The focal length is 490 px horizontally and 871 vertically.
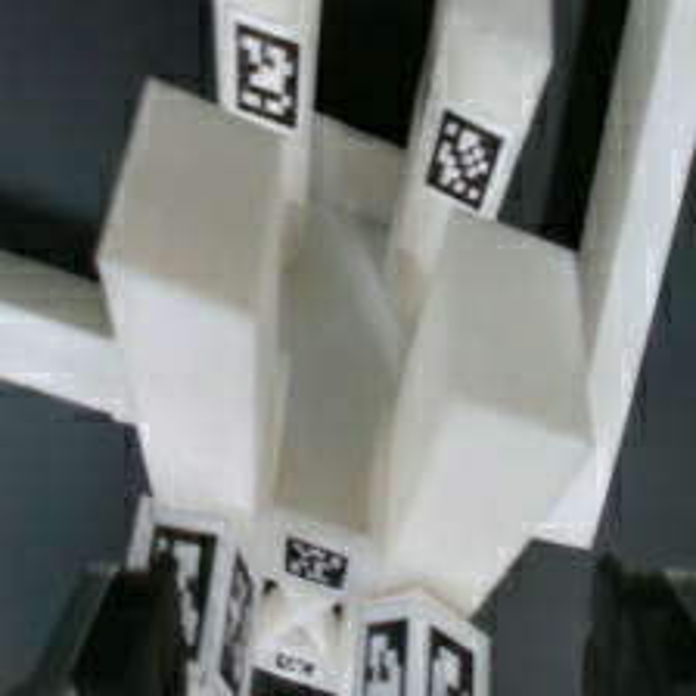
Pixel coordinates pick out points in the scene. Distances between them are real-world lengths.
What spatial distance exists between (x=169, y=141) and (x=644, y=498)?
0.25 meters

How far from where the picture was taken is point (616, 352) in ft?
0.67

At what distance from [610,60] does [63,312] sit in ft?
0.78

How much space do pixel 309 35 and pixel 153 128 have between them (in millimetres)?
60

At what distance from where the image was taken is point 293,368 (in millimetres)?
187

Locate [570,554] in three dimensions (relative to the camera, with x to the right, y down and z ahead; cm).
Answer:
(11.6, 6.4, 26.3)

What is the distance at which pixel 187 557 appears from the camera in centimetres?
14.3

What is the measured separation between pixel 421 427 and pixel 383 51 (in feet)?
0.38

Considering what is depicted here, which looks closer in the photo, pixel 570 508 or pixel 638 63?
pixel 638 63

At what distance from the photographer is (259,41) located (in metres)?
0.15

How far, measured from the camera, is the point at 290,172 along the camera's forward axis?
17.9 centimetres

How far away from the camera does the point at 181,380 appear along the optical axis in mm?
114

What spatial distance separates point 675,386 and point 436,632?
0.17 meters

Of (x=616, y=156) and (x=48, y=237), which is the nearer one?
(x=616, y=156)

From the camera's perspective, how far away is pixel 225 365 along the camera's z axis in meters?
0.11

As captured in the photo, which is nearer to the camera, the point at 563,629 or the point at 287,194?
the point at 287,194

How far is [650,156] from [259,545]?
0.543 feet

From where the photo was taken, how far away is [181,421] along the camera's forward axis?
12.4 cm

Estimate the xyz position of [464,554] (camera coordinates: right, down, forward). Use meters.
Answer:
(0.030, 0.032, 0.133)

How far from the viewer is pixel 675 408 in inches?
9.59

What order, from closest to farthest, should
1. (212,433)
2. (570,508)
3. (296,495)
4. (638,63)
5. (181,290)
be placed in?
1. (181,290)
2. (212,433)
3. (296,495)
4. (638,63)
5. (570,508)

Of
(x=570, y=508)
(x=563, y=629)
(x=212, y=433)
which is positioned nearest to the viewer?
(x=212, y=433)

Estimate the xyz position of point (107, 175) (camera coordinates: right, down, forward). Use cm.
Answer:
(-10.9, -4.2, 21.9)
